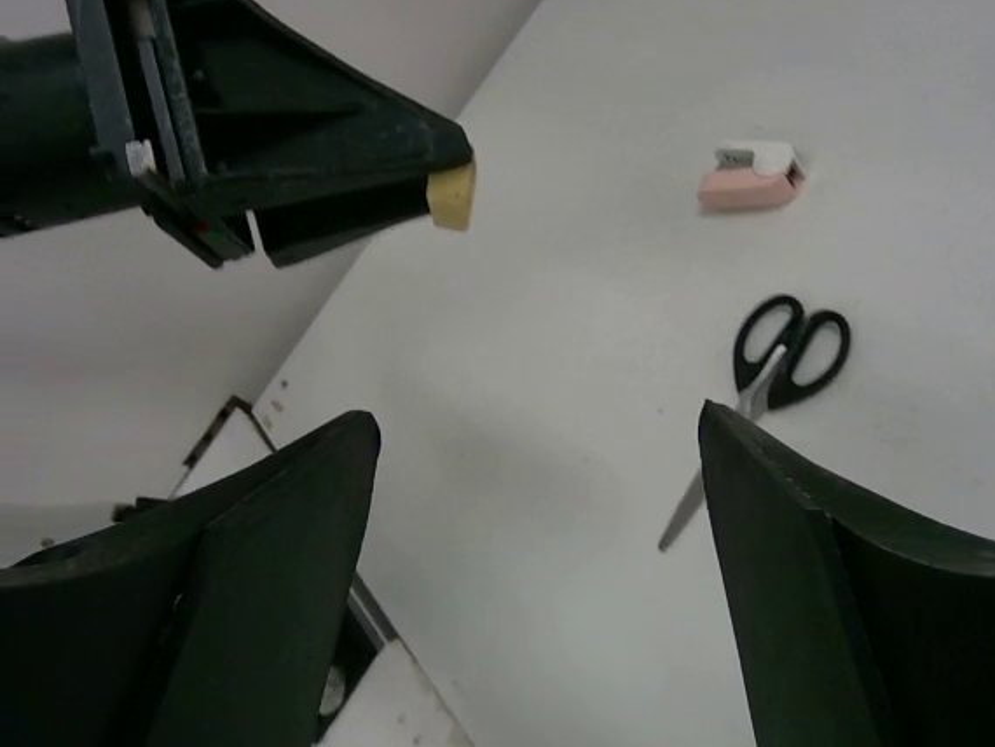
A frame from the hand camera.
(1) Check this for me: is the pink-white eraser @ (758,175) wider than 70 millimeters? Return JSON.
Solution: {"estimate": false}
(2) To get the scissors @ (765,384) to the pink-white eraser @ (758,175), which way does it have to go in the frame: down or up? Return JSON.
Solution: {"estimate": "up"}
